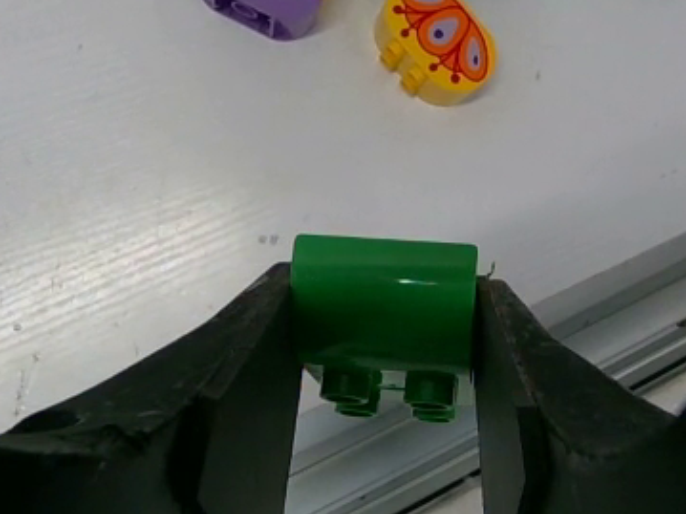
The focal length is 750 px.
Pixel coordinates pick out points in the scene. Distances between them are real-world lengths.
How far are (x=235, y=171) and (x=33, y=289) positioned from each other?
0.342ft

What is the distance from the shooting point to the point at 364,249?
13.1cm

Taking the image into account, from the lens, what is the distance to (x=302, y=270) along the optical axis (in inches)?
5.17

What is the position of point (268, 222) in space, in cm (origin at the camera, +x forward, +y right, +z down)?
(36.7, -3.5, -1.7)

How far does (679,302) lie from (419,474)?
0.17 metres

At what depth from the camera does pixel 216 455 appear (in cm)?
8.9

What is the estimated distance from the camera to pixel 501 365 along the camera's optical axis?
9.9 centimetres

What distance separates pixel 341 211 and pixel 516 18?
14.0cm

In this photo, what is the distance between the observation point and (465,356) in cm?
13.3

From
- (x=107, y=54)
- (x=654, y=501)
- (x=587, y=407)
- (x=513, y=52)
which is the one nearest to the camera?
(x=654, y=501)

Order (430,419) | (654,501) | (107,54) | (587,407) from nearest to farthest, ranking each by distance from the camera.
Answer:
(654,501) < (587,407) < (430,419) < (107,54)

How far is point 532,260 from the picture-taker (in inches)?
15.07

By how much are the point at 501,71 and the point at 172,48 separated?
0.544ft

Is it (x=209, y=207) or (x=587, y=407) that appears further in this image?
(x=209, y=207)

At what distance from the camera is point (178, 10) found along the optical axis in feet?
1.19

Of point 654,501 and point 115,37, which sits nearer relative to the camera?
point 654,501

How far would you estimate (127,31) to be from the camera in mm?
361

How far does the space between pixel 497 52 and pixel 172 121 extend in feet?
0.55

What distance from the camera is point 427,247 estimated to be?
0.13 m

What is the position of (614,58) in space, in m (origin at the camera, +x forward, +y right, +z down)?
(0.392, 0.148, -0.109)

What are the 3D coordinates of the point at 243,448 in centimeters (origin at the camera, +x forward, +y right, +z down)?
(10.2, -1.3, 2.5)

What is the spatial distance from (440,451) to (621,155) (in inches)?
7.21

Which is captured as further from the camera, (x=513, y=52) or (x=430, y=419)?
(x=513, y=52)
